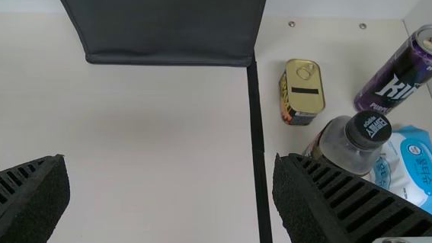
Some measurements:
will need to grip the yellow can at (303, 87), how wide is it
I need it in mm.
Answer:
67 mm
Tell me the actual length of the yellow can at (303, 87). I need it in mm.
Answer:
112 mm
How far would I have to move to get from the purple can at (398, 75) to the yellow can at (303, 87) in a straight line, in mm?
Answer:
127 mm
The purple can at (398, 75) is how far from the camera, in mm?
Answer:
416 mm
